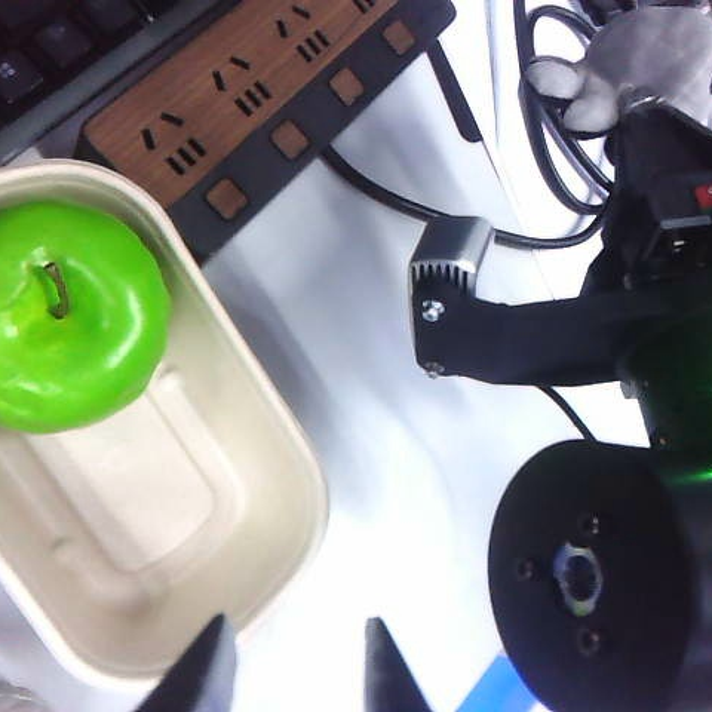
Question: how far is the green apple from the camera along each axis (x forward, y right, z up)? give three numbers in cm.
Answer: 21.5, -10.2, 1.7

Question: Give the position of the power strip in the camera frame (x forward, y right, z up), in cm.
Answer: 29.2, -5.2, 11.0

